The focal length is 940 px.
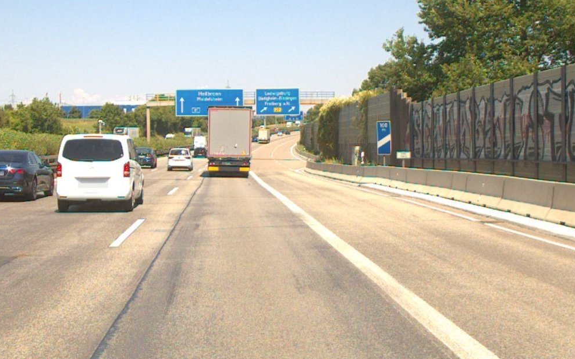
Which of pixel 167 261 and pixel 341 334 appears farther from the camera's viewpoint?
pixel 167 261

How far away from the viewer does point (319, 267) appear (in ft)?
40.9

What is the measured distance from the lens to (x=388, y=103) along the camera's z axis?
49.5 metres

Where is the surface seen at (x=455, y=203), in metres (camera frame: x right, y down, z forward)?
(4.65, 0.62, 26.28)

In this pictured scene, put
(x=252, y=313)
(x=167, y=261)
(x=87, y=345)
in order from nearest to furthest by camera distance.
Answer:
(x=87, y=345)
(x=252, y=313)
(x=167, y=261)

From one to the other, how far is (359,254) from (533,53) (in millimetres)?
37871

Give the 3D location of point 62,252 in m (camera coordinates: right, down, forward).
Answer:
(-3.41, 1.06, 14.14)

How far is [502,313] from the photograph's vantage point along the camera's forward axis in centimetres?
932

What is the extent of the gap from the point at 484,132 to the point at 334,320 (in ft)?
72.1

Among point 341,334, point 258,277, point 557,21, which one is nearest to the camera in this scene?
point 341,334

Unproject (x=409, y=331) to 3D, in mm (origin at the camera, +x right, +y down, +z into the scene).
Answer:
(1070, 1272, 8371)

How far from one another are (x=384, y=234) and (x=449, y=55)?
1363 inches

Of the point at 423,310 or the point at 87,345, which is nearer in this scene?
the point at 87,345

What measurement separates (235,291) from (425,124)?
2882 cm

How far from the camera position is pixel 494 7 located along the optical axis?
1661 inches

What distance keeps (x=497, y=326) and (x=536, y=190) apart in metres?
13.1

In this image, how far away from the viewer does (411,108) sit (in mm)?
40715

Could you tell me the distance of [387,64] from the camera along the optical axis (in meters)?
47.9

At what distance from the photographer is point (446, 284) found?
442 inches

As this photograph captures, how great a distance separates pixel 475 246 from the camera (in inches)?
617

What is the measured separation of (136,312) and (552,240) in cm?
986

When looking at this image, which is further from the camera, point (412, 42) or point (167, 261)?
point (412, 42)

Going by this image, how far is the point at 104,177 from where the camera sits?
70.1 ft
